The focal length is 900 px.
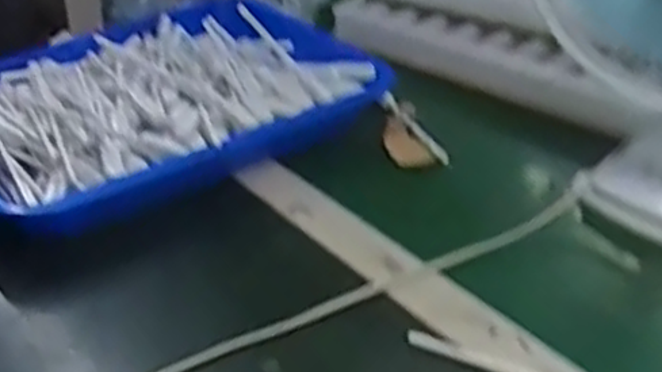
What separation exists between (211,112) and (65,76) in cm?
15.6

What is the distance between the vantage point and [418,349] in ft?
1.841

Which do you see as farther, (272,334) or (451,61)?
(451,61)

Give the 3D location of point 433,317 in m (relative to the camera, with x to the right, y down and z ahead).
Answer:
(0.064, 0.085, 0.598)

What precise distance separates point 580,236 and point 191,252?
27.5cm

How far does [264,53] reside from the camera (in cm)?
83.3

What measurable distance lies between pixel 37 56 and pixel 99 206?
0.274 meters

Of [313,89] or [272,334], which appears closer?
[272,334]

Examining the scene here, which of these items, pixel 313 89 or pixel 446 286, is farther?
pixel 313 89

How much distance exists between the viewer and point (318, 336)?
575mm

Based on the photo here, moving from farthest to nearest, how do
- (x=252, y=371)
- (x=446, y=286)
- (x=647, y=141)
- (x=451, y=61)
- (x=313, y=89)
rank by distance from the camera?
(x=451, y=61) → (x=313, y=89) → (x=647, y=141) → (x=446, y=286) → (x=252, y=371)

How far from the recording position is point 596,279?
672 mm

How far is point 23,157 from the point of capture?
27.79 inches

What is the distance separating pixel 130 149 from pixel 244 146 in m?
0.091

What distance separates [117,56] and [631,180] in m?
0.428

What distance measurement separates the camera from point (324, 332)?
57.9cm

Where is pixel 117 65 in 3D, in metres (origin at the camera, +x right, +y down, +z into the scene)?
(-0.192, -0.108, 0.789)

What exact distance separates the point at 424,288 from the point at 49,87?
37.4cm

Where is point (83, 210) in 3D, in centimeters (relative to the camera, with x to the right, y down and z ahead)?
(-17.8, 1.7, 62.9)

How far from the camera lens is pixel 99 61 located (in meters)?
0.800

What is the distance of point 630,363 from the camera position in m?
0.684

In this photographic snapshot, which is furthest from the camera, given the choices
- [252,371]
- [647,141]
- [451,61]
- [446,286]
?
[451,61]

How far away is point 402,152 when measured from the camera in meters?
0.753
